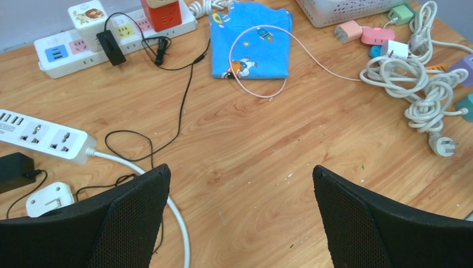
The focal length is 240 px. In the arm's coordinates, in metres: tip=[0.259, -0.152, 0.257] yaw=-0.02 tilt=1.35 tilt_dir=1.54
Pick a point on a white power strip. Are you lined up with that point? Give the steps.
White power strip: at (28, 132)
Where the gripper would land if lowered vertically: (231, 223)
Error right in the image ≈ -0.324 m
Error up in the image ≈ 0.119 m
Image right, in the arm's axes = (cos(yaw), sin(yaw)) = (cos(-0.02), sin(-0.02)) = (1.000, -0.020)
Image up, in the arm's axes = (-sin(yaw), cos(yaw)) = (0.020, 1.000)
Move = error right · image right + error up · image up = -0.324 · (1.000, -0.020) + 0.119 · (0.020, 1.000) = (-0.322, 0.125) m
Target = tip + move = (0.259, -0.152) + (-0.322, 0.125) = (-0.063, -0.027) m
Distance to move = √((-0.322)² + 0.125²) = 0.345 m
Lined up (within 0.02 m)? 0.345 ≥ 0.02, so no
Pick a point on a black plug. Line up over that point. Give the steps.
Black plug: at (110, 47)
Where the gripper would land if lowered vertically: (231, 223)
Error right in the image ≈ -0.217 m
Error up in the image ≈ 0.264 m
Image right, in the arm's axes = (cos(yaw), sin(yaw)) = (cos(-0.02), sin(-0.02)) = (1.000, -0.020)
Image up, in the arm's axes = (-sin(yaw), cos(yaw)) = (0.020, 1.000)
Move = error right · image right + error up · image up = -0.217 · (1.000, -0.020) + 0.264 · (0.020, 1.000) = (-0.212, 0.268) m
Target = tip + move = (0.259, -0.152) + (-0.212, 0.268) = (0.047, 0.116) m
Distance to move = √((-0.212)² + 0.268²) = 0.342 m
Lined up before moving (within 0.02 m)? 0.342 ≥ 0.02, so no
